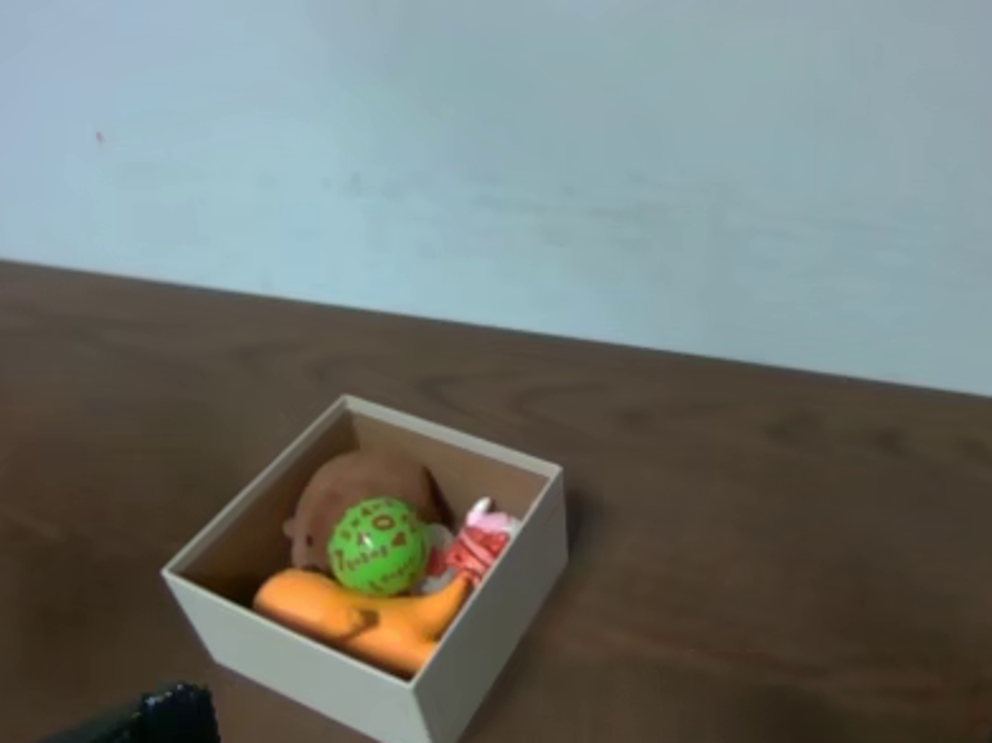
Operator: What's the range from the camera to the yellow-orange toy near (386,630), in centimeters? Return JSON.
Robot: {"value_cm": 51.1}
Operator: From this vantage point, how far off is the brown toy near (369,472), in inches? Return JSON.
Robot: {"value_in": 22.9}
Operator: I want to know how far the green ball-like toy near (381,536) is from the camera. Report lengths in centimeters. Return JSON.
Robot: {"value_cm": 51.8}
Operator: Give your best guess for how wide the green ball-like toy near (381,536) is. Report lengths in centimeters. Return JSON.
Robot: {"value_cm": 6.2}
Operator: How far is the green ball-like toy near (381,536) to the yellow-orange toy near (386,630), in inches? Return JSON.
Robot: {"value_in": 2.3}
